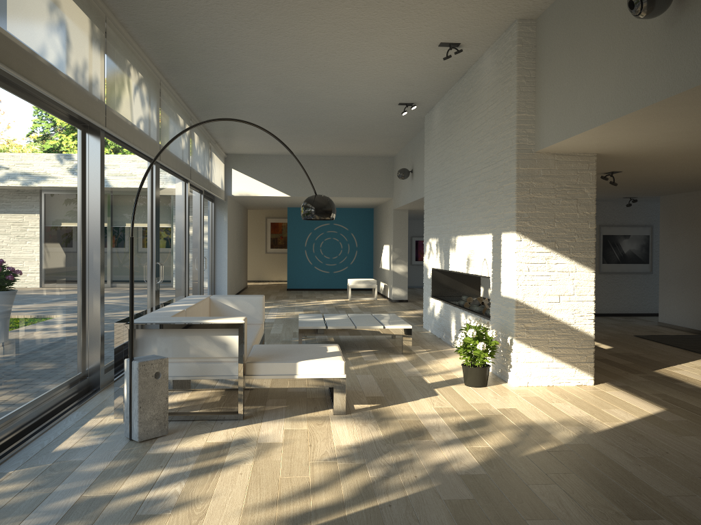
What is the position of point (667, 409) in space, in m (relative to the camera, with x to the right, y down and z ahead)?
(2.27, 1.11, 4.35)

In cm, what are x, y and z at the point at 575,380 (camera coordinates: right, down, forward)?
(189, 106, 510)

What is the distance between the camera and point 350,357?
6.36m

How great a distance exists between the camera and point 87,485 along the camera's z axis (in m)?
2.91

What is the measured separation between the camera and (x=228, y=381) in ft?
13.4

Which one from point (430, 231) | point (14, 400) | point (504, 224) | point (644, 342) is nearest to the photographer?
point (14, 400)

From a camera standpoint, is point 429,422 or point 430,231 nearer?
point 429,422

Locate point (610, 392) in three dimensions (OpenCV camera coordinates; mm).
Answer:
(2093, 1105, 4878)

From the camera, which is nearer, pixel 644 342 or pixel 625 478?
pixel 625 478

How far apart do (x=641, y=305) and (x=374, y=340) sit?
18.0 feet

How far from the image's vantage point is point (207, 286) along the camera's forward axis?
11754mm

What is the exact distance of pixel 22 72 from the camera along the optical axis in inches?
133

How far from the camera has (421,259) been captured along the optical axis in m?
17.4

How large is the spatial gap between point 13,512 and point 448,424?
249cm

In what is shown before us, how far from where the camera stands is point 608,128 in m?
4.02

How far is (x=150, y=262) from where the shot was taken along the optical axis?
6.58 meters

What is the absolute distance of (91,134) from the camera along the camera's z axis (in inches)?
189

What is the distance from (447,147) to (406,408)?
3933 millimetres

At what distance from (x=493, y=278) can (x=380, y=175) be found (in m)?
7.38

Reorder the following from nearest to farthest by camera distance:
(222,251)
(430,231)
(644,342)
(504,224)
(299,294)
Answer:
(504,224) < (644,342) < (430,231) < (222,251) < (299,294)

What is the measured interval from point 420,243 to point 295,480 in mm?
14622

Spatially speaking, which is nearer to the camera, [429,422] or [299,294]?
[429,422]

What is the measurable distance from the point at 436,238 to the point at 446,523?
5.61 m
